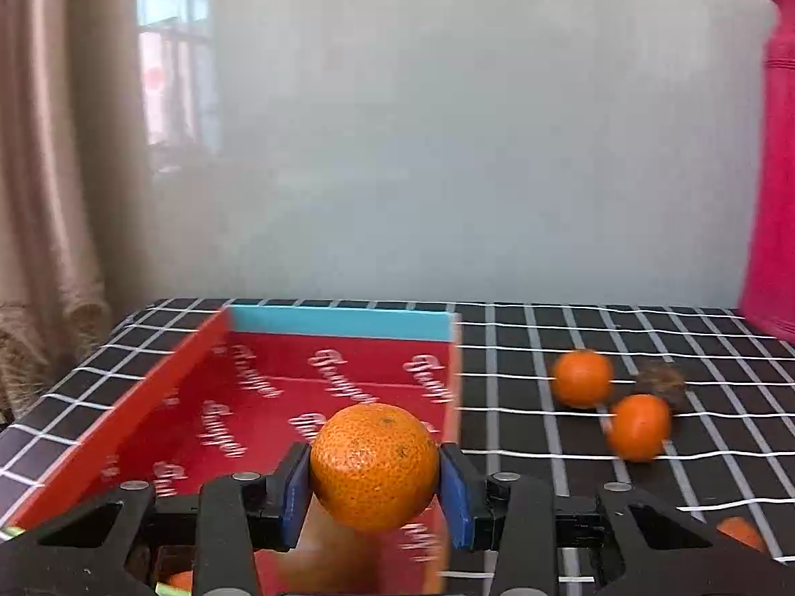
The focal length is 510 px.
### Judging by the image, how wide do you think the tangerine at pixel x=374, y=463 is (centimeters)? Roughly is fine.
approx. 3 cm

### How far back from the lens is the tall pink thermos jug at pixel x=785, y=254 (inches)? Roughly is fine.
approx. 15 in

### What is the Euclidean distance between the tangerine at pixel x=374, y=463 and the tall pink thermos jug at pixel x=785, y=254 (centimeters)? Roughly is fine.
approx. 50 cm

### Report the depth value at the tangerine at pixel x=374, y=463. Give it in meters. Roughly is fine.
approx. 0.12 m

